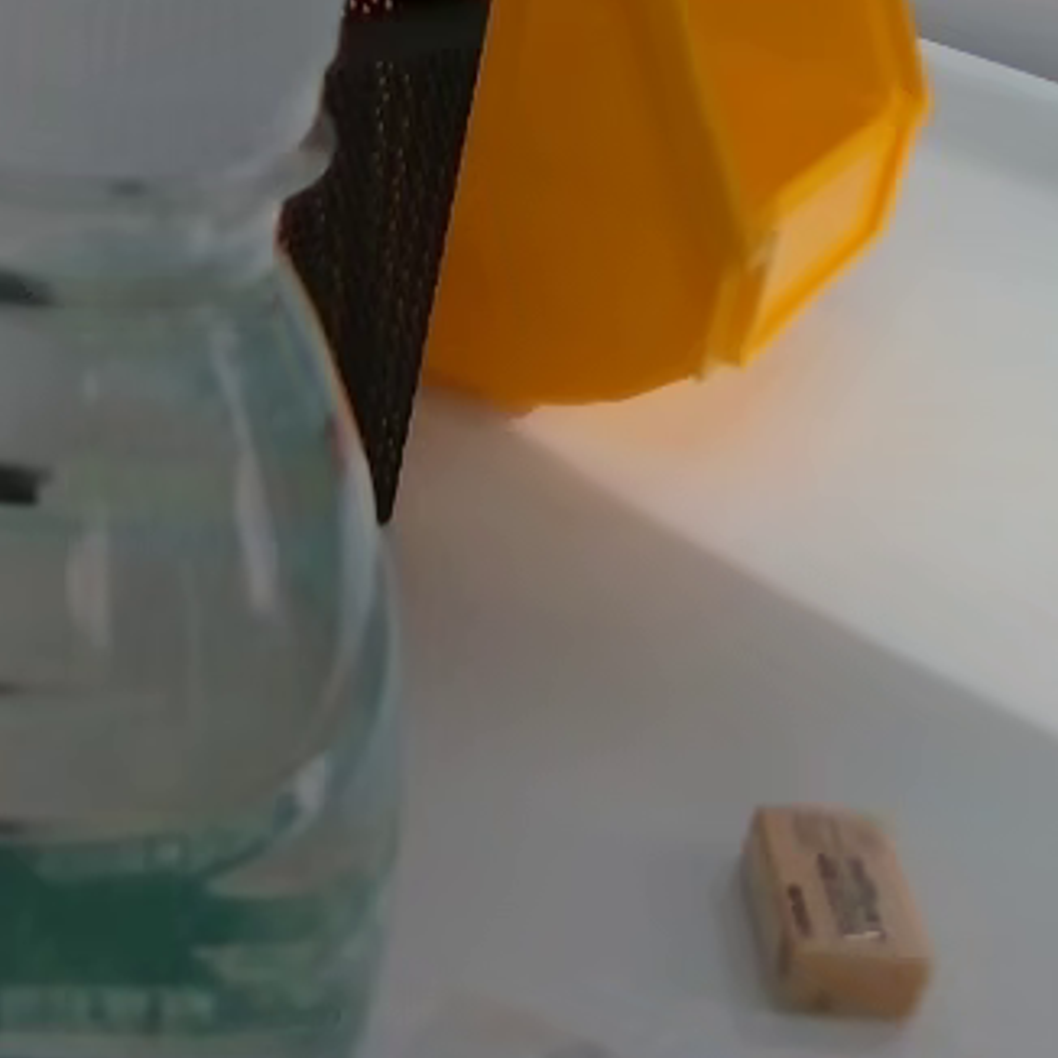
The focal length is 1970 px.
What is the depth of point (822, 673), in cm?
37.5
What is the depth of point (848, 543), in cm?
42.2
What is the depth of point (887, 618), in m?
0.398
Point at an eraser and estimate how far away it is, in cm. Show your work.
Position in the image: (835, 913)
Edges: (754, 913), (916, 913)
Size in pixels = 916 - 754 = 162 px
Actual size ~ 2.4 cm
Distance = focal length * actual size / size in pixels = 1970 * 2.4 / 162 = 29.2 cm
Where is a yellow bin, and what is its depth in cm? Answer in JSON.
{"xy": [699, 105], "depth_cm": 38.5}
